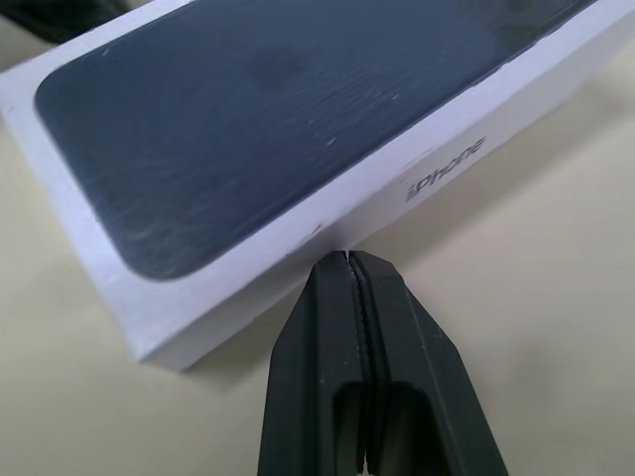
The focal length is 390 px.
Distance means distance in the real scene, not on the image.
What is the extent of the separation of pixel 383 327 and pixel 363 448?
0.020 m

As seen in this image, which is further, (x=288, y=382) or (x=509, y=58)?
(x=509, y=58)

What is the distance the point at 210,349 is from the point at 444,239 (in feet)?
0.252

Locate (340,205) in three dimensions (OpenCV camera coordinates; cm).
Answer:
(0.6, -0.7, 8.5)

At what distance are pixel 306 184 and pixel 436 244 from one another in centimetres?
5.5

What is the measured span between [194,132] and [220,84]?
0.016 metres

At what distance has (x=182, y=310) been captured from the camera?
0.259 ft

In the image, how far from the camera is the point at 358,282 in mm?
80

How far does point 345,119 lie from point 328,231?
0.091 ft

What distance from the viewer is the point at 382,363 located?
0.200 feet

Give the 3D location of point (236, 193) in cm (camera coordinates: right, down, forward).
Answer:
(-1.7, -1.0, 8.6)

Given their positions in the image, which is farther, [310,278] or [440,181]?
[440,181]

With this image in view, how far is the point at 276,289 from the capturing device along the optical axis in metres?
0.098

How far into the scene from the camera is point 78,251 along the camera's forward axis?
0.280ft

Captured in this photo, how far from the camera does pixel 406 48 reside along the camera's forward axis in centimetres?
10.1

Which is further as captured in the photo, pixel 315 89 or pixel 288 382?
pixel 315 89

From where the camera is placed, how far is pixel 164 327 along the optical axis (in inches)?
3.09

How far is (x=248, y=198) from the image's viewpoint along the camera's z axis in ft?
0.281

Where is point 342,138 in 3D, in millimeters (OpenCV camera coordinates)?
(7, -23, 91)

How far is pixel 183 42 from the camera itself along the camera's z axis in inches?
4.20

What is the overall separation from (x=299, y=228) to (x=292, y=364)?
3.0cm
